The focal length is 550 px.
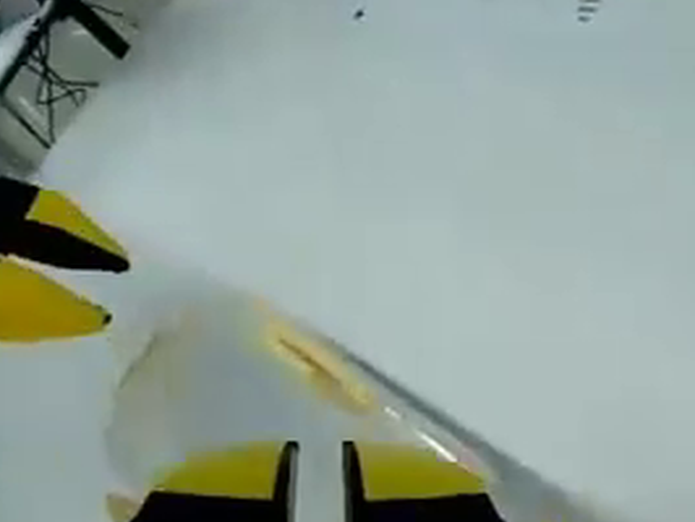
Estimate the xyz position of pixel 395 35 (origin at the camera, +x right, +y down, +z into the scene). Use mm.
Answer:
(41, -180, 417)

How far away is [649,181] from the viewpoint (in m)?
0.244

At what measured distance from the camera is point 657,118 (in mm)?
256

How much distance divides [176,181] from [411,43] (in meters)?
0.242

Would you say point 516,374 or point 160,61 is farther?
point 160,61

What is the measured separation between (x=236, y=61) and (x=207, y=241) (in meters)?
0.237

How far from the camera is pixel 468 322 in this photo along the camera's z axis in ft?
0.869

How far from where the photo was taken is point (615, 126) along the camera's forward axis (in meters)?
0.269

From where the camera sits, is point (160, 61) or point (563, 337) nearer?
point (563, 337)

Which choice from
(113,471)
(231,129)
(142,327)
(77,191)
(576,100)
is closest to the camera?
(576,100)

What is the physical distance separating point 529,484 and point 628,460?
43mm

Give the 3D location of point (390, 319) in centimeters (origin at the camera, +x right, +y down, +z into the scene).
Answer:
(2.3, 3.1, 29.0)

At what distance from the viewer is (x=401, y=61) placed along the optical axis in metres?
0.394

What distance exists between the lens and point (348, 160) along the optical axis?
37.1 centimetres

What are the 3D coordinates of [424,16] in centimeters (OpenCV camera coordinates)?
(6.4, -19.4, 40.9)

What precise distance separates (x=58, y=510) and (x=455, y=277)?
0.333 meters

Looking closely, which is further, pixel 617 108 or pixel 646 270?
pixel 617 108

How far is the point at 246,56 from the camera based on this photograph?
542 millimetres

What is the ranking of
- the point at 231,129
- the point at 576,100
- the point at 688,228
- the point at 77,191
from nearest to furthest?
the point at 688,228, the point at 576,100, the point at 231,129, the point at 77,191

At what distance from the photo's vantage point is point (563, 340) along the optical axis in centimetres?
23.5

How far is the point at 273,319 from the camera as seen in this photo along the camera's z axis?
334mm

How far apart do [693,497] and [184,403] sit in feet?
0.951

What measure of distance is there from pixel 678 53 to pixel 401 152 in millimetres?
186
